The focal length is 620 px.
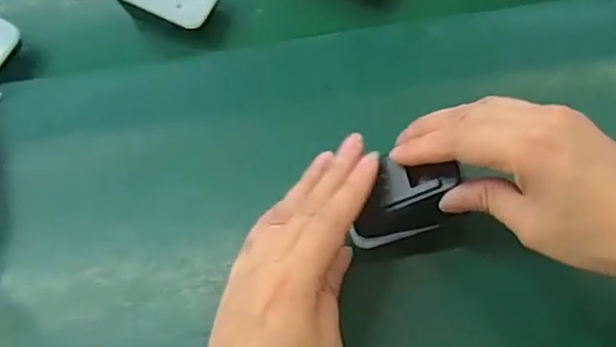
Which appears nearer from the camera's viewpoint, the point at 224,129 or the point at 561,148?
the point at 561,148

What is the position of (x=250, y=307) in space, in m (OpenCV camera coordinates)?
(-0.025, 0.061, 0.287)

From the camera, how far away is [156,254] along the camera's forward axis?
37.9 centimetres

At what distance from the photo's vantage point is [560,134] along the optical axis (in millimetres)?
254

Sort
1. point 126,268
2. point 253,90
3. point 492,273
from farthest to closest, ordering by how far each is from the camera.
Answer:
point 253,90 → point 126,268 → point 492,273

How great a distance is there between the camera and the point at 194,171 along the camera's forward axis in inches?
15.66

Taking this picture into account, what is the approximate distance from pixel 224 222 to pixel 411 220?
0.113 m

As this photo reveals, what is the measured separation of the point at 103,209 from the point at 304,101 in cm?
13.9

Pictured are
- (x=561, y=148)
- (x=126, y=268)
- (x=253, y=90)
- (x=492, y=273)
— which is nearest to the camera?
(x=561, y=148)

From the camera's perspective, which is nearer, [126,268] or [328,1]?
[126,268]

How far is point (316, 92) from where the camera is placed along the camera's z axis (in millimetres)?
415

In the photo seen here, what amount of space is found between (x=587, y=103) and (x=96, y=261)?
317mm

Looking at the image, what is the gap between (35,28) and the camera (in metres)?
0.463

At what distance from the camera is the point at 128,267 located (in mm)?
379

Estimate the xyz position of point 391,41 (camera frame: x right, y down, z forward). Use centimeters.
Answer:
(5.7, -9.0, 42.0)

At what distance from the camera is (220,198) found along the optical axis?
389 millimetres

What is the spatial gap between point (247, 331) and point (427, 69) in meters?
0.217

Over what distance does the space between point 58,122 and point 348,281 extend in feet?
0.712

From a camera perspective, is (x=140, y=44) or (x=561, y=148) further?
(x=140, y=44)

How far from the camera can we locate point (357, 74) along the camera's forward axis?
0.415 meters

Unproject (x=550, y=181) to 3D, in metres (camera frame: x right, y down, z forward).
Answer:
(0.103, 0.003, 0.252)

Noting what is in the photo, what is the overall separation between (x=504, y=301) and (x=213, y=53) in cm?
25.1

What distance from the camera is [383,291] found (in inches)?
13.48
